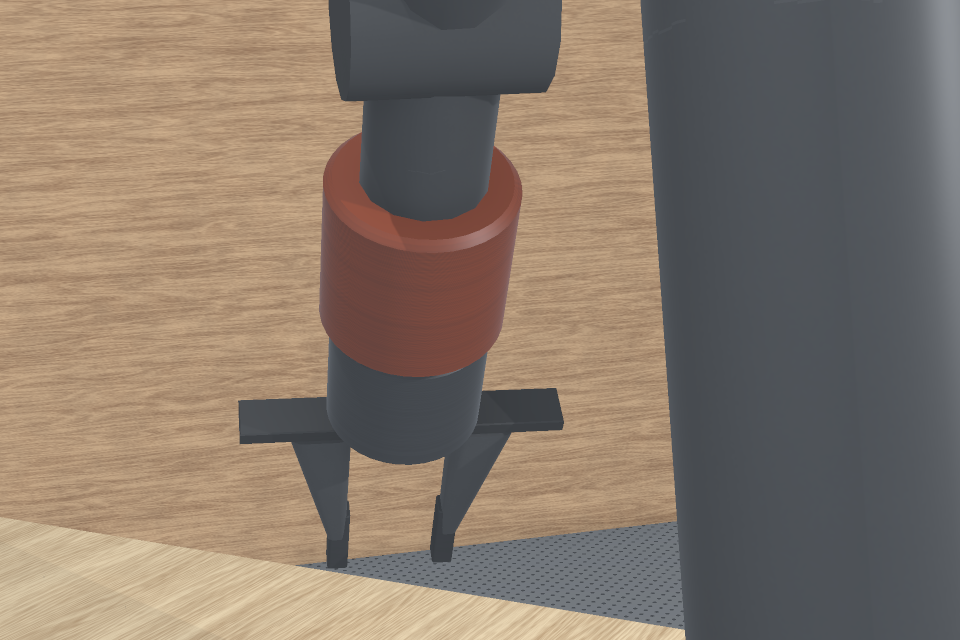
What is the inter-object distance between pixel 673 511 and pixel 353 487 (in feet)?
2.67

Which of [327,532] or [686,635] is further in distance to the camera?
[327,532]

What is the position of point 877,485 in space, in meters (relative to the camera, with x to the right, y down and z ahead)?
(0.045, 0.019, 0.174)

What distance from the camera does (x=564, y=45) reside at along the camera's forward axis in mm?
3558

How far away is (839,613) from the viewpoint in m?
0.17

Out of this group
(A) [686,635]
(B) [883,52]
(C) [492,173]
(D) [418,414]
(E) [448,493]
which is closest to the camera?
(B) [883,52]

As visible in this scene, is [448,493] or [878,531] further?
[448,493]

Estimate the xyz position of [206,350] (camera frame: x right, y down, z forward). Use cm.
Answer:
(-62.1, 6.9, 348.4)

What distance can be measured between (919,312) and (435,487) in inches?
138.74

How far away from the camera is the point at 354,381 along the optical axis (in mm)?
559

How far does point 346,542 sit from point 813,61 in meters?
0.51

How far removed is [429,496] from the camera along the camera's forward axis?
12.048ft

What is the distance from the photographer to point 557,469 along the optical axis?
3738 mm

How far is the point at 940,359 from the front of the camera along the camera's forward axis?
0.17 meters

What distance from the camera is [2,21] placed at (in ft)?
10.69

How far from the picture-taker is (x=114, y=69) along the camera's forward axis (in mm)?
3330

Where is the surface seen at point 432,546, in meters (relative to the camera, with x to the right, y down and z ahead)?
(-0.021, 0.099, 0.672)

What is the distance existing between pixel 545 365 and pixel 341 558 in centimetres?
302.8

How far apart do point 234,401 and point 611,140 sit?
3.514 ft

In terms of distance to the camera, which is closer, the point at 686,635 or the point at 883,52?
the point at 883,52

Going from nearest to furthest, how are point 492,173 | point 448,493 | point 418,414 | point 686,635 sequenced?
point 686,635 → point 492,173 → point 418,414 → point 448,493

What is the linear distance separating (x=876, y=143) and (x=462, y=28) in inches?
11.18

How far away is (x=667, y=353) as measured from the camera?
0.19m
